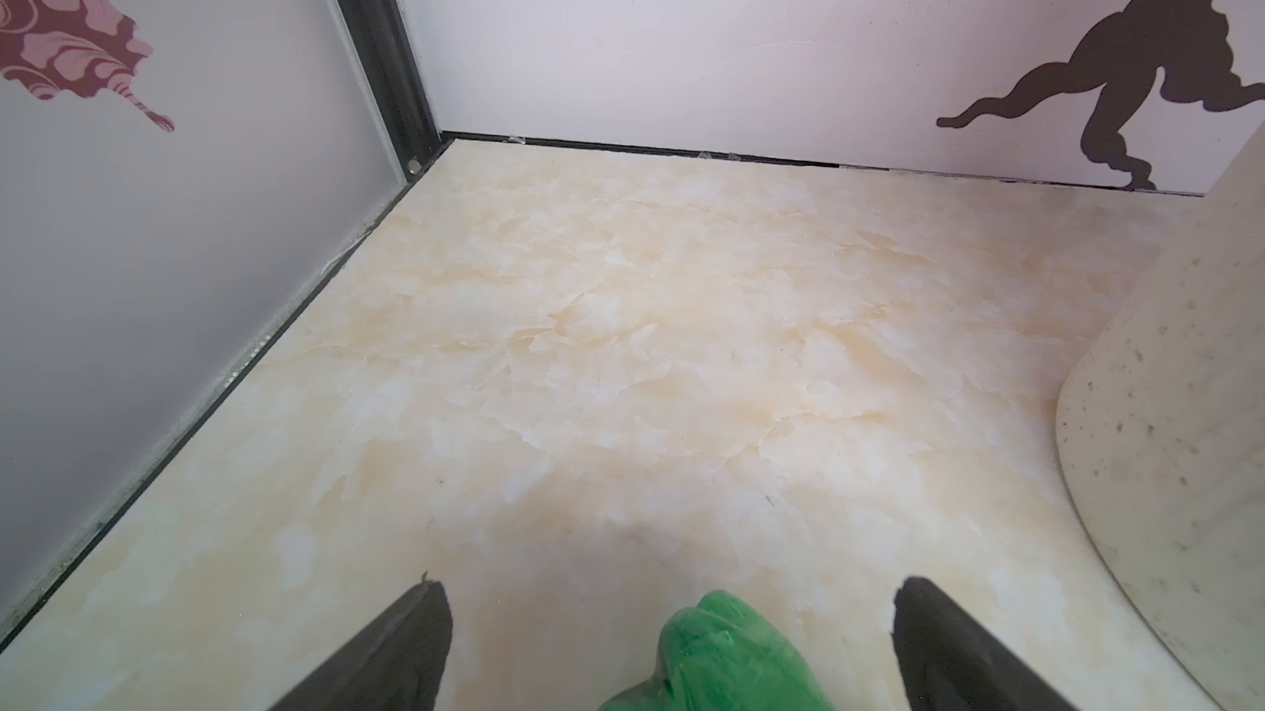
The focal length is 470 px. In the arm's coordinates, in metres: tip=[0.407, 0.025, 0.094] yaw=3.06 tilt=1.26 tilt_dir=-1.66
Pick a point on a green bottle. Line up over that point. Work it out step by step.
Green bottle: at (721, 700)
Spot straight below the gripper: (660, 670)
Gap right in the picture ≈ 0.015 m
Gap up in the picture ≈ -0.007 m
Picture right, in the arm's axes = (cos(yaw), sin(yaw)) = (cos(3.06), sin(3.06)) = (-0.997, 0.082)
Picture up, in the arm's axes = (-sin(yaw), cos(yaw)) = (-0.082, -0.997)
Move = gap right × picture right + gap up × picture up = 0.015 × (-0.997, 0.082) + (-0.007) × (-0.082, -0.997) = (-0.014, 0.008) m
Target = tip + move = (0.407, 0.025) + (-0.014, 0.008) = (0.393, 0.033) m
Length of the move = √((-0.014)² + 0.008²) = 0.016 m
Lined up before the move (within 0.02 m)? 0.016 < 0.02, so yes
